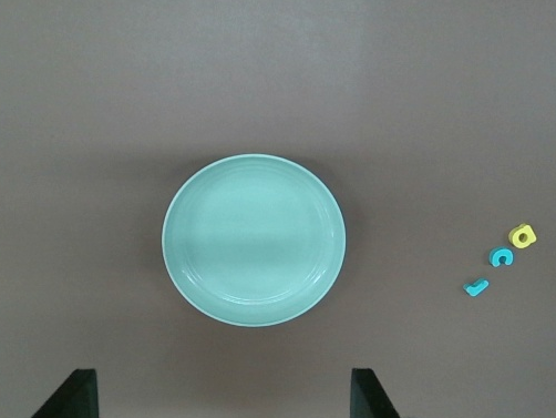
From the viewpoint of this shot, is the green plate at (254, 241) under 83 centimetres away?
yep
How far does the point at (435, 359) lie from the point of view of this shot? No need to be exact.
55 centimetres
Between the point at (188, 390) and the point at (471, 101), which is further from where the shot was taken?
the point at (188, 390)
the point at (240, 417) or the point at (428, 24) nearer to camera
the point at (428, 24)
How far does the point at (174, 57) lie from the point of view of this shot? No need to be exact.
43 centimetres
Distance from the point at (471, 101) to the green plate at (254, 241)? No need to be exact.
28 centimetres
